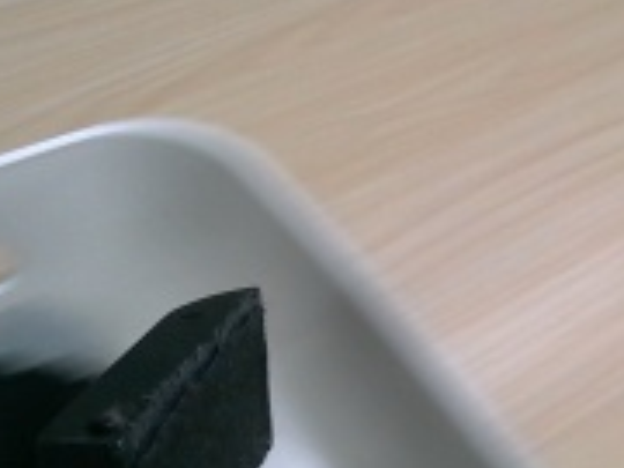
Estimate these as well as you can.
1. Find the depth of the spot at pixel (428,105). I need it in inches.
14.0in.
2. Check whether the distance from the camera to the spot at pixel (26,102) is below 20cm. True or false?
False.
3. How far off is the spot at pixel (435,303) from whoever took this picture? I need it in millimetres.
289mm.
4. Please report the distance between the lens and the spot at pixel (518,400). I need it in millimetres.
262mm.
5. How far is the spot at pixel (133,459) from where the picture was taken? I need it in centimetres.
6.6cm.
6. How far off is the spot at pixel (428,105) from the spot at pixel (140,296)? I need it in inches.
6.6in.
